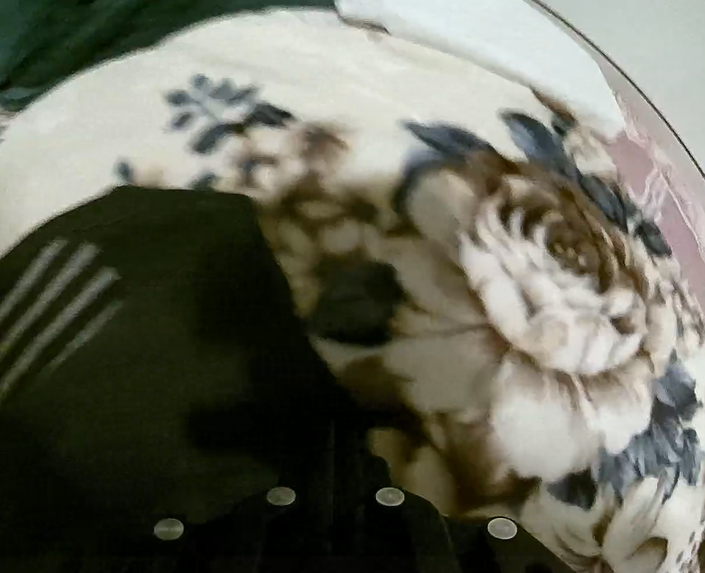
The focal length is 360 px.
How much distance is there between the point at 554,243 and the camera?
0.195 m

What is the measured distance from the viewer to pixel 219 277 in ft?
0.560

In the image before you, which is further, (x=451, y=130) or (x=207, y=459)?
(x=451, y=130)

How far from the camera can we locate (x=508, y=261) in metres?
0.189

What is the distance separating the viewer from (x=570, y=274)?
0.627ft

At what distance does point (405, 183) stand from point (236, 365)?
0.432 ft

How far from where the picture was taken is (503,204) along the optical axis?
195 mm

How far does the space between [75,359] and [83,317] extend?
0.076 ft

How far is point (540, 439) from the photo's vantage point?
0.161 m

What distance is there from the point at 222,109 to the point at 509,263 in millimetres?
198

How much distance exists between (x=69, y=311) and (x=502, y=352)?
23.4cm

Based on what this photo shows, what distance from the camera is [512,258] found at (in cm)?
19.0

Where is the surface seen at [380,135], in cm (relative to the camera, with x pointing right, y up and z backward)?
(1.7, 9.1, -20.4)

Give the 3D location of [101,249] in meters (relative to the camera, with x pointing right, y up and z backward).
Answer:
(-0.137, 0.025, -0.163)

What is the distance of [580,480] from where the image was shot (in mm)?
153

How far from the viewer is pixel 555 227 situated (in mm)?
196

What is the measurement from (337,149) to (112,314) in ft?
0.503

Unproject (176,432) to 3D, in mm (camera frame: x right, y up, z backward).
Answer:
(-80, -65, -140)

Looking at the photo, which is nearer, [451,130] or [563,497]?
[563,497]

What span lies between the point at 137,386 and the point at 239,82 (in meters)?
0.201
